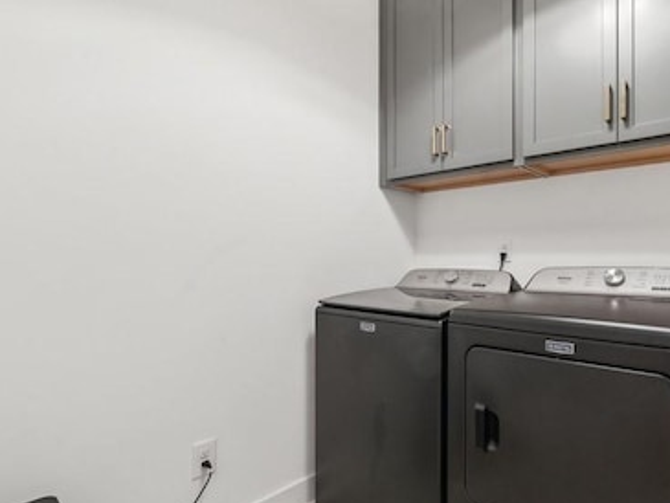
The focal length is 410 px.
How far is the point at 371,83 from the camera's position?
2.09 metres

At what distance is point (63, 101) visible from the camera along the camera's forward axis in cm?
135

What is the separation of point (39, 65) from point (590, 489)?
1.86 meters

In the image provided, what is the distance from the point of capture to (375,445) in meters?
1.49

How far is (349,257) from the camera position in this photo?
1.99m

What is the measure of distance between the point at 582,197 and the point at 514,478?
1160 mm

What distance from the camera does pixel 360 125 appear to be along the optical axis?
2038mm

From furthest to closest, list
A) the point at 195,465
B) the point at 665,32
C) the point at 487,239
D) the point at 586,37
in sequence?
the point at 487,239
the point at 195,465
the point at 586,37
the point at 665,32

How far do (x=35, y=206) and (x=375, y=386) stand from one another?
114cm

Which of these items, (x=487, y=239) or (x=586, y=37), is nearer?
(x=586, y=37)

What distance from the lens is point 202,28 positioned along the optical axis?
1581 millimetres

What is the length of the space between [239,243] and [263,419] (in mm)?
712

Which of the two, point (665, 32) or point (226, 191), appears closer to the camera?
point (665, 32)

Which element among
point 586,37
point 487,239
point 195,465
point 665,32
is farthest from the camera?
point 487,239

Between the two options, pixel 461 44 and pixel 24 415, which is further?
pixel 461 44

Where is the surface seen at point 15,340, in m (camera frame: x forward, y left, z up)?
(1.31, 0.80, -0.23)

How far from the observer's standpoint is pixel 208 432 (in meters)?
1.62

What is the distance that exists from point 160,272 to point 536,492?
1348mm

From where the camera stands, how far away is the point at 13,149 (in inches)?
50.9

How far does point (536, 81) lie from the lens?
141 centimetres

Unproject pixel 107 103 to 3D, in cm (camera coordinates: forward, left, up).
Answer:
(142, 65, 45)

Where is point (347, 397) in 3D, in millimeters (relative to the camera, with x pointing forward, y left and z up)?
(1615, -82, -567)

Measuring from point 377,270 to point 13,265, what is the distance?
1337mm
